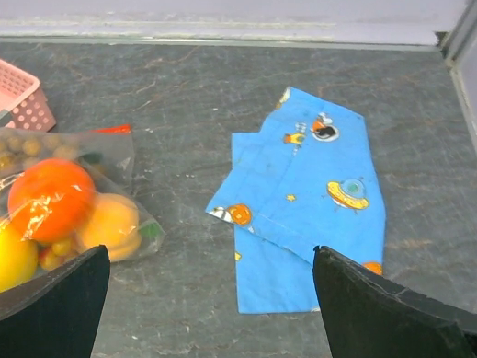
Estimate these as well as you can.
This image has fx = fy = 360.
From the image, the width of the orange fruit at (51, 197) is estimated at 0.084 meters.
The camera sees the orange fruit at (51, 197) at a depth of 0.341 meters.
